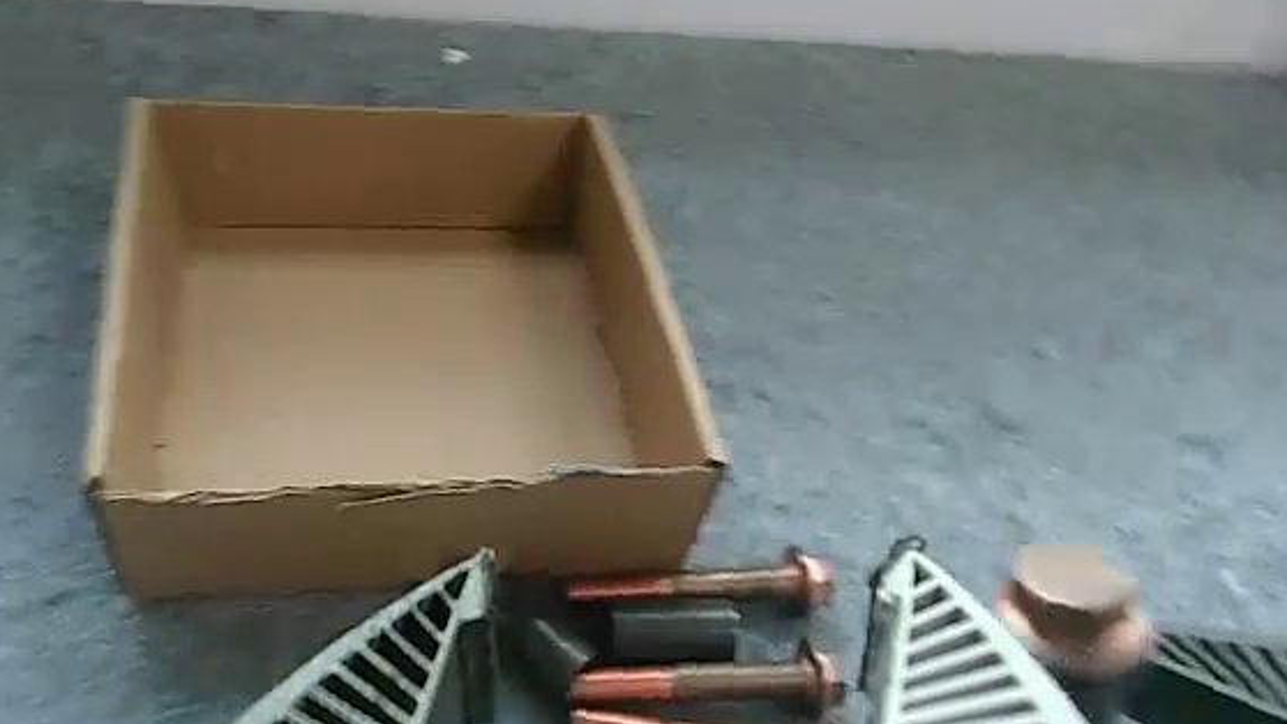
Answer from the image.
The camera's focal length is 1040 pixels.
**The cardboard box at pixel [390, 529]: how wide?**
About 6.0 inches across.

